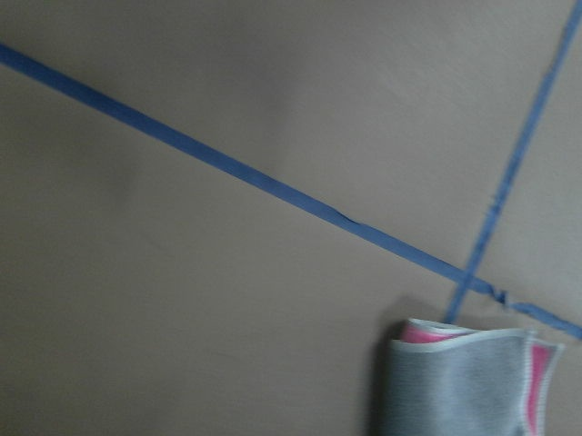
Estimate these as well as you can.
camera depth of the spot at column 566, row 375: 34 cm
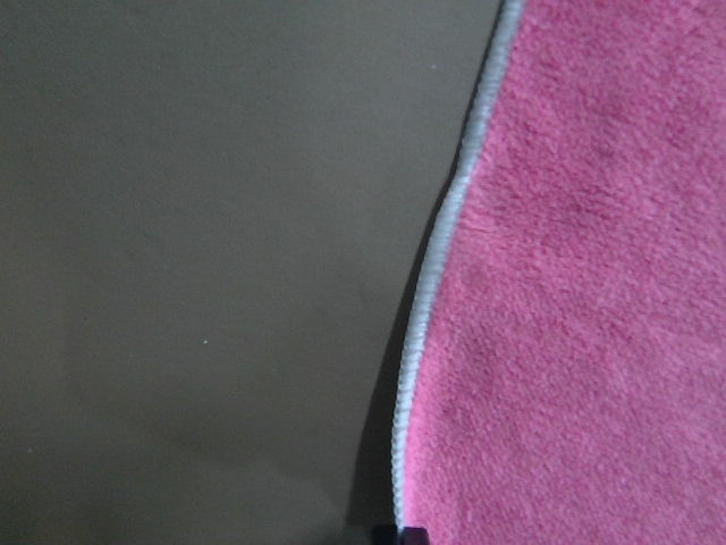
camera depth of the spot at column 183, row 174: 16 cm
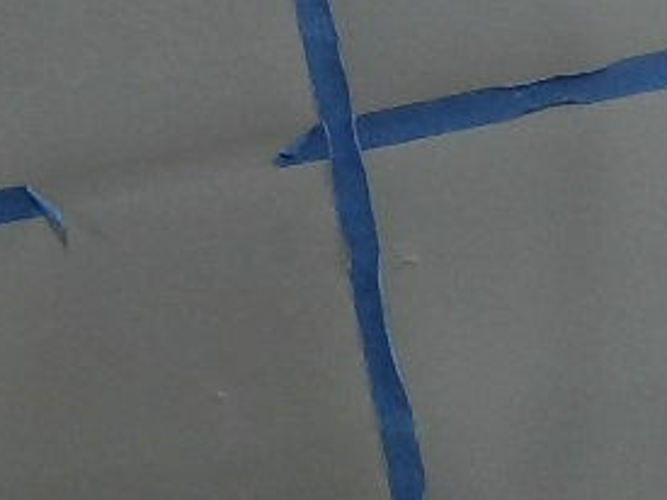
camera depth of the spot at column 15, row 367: 32 cm
